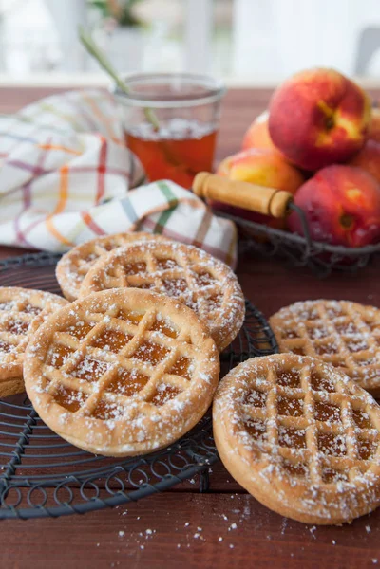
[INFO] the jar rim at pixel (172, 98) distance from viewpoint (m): 0.68
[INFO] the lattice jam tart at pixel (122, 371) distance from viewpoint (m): 0.46
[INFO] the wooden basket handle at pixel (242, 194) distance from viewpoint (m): 0.57
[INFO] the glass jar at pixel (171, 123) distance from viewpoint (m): 0.66
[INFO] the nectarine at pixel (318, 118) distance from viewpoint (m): 0.58
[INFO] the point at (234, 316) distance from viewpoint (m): 0.49
